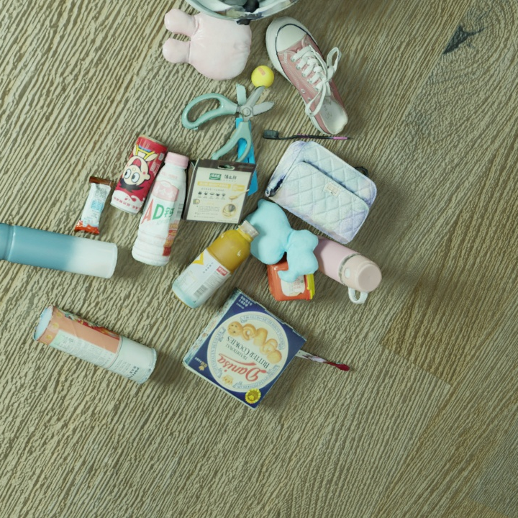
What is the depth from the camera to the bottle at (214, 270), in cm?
121.2
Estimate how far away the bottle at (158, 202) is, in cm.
116.1
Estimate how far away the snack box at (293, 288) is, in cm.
128.3
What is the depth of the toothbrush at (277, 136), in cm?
125.4
